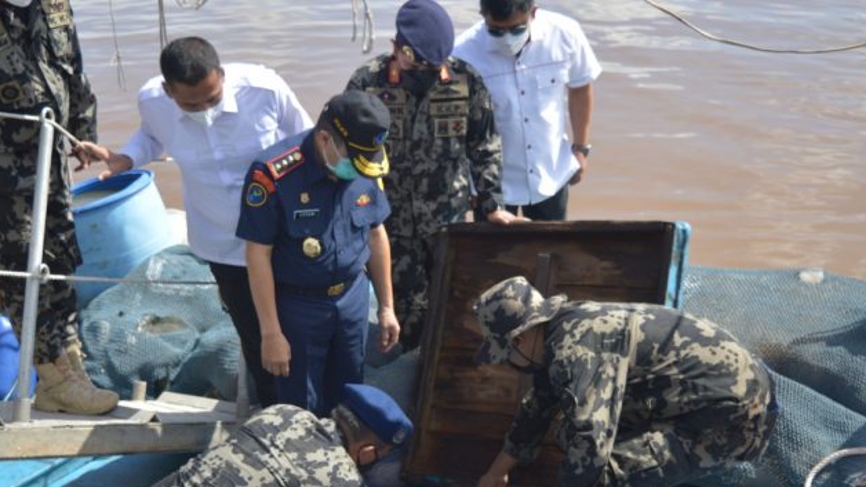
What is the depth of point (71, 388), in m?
5.012
